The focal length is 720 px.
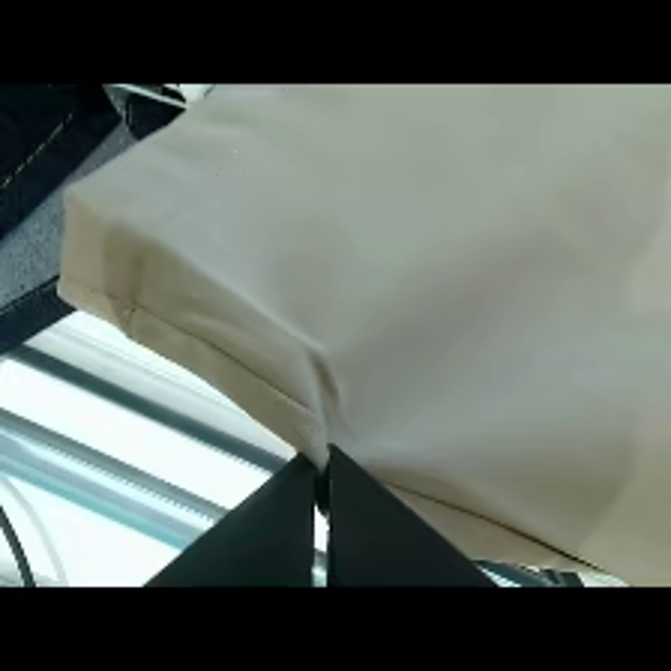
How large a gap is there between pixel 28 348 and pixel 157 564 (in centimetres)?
11.1

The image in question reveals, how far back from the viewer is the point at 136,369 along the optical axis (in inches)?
12.20

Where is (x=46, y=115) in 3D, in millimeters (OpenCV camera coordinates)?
(-103, -90, 278)

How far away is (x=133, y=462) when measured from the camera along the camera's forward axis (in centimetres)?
31.7

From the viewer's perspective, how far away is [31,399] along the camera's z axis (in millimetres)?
315

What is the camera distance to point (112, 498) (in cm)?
32.0

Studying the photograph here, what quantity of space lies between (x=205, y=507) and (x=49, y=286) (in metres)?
0.12

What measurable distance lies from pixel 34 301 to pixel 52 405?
0.159ft

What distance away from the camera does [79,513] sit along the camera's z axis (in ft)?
1.05

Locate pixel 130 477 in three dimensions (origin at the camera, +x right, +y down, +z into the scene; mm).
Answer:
(-81, 58, 318)

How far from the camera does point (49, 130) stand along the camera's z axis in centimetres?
27.9

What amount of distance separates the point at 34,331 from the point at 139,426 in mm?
60

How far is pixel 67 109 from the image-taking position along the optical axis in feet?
0.91

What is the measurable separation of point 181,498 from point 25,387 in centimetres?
8.4

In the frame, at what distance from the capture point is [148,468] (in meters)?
0.32

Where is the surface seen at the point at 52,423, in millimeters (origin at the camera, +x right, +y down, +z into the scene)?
(-115, 34, 317)

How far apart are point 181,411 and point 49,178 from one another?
0.358ft

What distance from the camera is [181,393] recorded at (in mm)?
310
